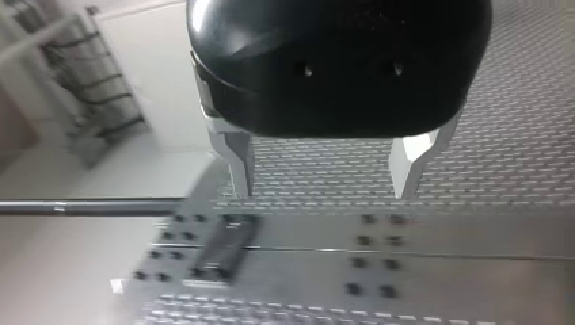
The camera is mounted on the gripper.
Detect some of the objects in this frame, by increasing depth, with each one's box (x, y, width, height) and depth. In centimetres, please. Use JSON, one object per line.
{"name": "black bolt", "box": [380, 286, 17, 12], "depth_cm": 37.2}
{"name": "black bolt", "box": [346, 283, 16, 12], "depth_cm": 38.2}
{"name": "black bolt", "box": [384, 260, 16, 11], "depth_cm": 39.4}
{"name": "black bolt", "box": [351, 257, 17, 11], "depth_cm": 40.6}
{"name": "black bolt", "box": [386, 236, 17, 10], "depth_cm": 41.6}
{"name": "black bolt", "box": [357, 236, 15, 10], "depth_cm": 42.6}
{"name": "black bolt", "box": [389, 214, 18, 12], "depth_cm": 43.6}
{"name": "black metal rod", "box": [0, 198, 183, 19], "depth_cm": 62.5}

